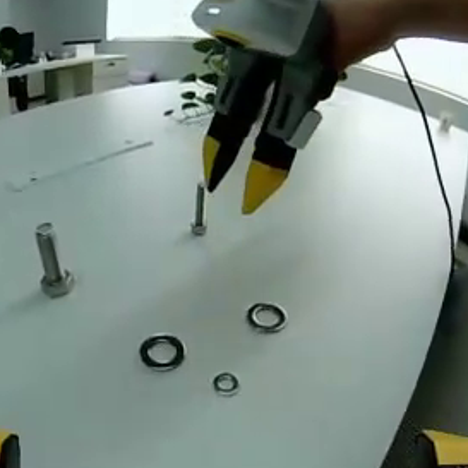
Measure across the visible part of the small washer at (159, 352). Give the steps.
Physical size: about 3.4 cm
Endpoints: (139, 352), (184, 352)
Size in the image = 184 - 139 = 45 px
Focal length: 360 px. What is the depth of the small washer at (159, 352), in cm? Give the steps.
Distance = focal length * physical size / size in the image = 360 * 3.4 / 45 = 27.2 cm
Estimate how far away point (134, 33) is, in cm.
306.5
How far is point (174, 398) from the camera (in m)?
0.243
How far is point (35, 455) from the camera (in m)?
0.197
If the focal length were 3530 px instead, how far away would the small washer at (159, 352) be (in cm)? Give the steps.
Distance = focal length * physical size / size in the image = 3530 * 3.4 / 45 = 266.7 cm
